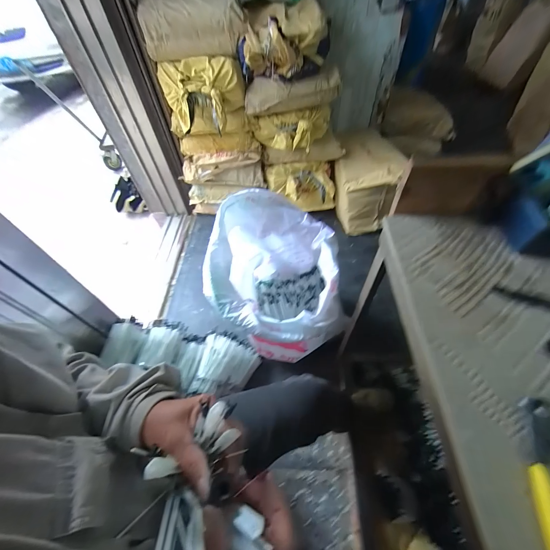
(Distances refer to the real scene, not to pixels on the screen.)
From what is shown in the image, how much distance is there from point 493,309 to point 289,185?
4.237ft

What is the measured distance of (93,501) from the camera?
19.0 cm

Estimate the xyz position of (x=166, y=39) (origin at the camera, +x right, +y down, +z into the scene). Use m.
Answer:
(-0.446, -0.972, 1.072)

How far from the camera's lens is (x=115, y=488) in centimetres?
23.5

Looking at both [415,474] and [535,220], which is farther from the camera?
[415,474]

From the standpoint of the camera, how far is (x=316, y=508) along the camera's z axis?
82.8cm

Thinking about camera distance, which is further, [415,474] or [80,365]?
[415,474]

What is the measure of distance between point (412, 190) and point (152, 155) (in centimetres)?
147.5

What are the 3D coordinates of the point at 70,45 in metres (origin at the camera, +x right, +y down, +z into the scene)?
(-0.864, -0.969, 1.097)

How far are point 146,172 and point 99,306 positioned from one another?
3.215 ft

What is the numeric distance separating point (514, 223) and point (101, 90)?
65.47 inches

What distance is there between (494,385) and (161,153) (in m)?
1.652

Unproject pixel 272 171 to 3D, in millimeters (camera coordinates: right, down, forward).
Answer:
(-15, -579, 1459)

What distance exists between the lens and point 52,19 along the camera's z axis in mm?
1052

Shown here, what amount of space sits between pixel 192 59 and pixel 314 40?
526 mm

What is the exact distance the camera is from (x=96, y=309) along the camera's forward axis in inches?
36.37

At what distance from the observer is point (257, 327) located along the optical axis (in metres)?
0.595

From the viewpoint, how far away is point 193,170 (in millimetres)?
1448

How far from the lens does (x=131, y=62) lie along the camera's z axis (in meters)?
1.165

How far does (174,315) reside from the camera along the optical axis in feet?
4.229

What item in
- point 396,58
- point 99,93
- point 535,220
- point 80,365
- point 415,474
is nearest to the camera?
point 80,365

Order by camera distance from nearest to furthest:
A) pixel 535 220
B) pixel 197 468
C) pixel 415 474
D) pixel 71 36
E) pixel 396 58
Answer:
pixel 197 468 < pixel 535 220 < pixel 415 474 < pixel 71 36 < pixel 396 58

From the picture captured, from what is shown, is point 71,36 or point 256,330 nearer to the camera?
point 256,330
